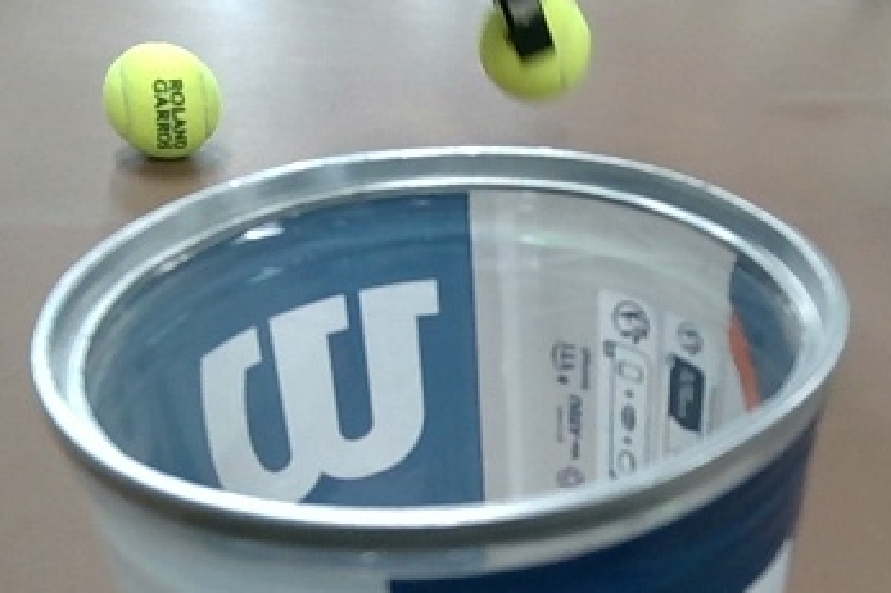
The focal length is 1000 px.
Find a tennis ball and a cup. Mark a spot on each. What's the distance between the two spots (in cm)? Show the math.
Tennis ball: at (163, 103), depth ≈ 58.9 cm
Cup: at (442, 429), depth ≈ 15.4 cm
Gap across the image ≈ 29.2 cm
Depth gap = 58.9 - 15.4 = 43.5 cm
Distance = √(gap across the image² + depth gap²) = √(29.2² + 43.5²) = 52.4 cm
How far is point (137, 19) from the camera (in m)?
0.863
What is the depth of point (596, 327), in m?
0.144
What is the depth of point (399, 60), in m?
0.835
